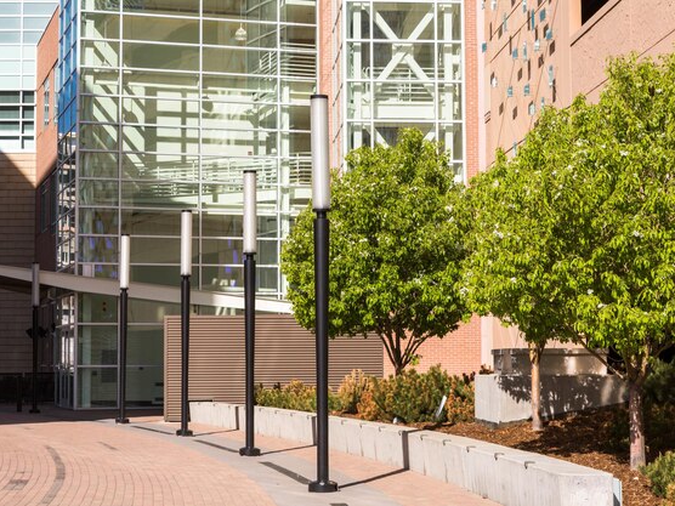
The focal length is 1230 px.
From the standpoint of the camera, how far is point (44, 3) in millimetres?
67422

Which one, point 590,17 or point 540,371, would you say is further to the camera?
point 590,17

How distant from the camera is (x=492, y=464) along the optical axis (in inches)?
598

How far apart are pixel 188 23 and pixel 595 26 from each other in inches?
933

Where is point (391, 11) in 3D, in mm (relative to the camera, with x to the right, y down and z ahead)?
(1816, -8119, 41377)

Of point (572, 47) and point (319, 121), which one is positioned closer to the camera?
point (319, 121)

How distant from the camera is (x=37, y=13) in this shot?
219ft

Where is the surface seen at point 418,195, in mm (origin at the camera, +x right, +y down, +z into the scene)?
(1776, -1255, 27080)

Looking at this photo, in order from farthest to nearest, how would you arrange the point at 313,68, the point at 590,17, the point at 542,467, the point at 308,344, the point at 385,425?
1. the point at 313,68
2. the point at 308,344
3. the point at 590,17
4. the point at 385,425
5. the point at 542,467

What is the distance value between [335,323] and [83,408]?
20.1m

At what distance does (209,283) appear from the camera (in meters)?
45.2

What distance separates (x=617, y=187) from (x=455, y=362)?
80.4ft

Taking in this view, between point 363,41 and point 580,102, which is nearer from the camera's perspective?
point 580,102

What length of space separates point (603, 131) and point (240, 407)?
16.4 m

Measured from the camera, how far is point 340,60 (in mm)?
41938

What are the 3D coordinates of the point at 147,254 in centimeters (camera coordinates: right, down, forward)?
(-691, 4, 4477)

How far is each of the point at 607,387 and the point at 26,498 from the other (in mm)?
10968

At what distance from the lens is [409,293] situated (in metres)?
26.8

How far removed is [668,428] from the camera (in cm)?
1735

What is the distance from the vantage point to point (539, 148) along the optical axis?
16815 mm

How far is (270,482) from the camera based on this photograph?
1723 centimetres

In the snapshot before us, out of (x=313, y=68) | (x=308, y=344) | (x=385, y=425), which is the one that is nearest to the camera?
(x=385, y=425)

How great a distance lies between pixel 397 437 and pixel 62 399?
30446 mm
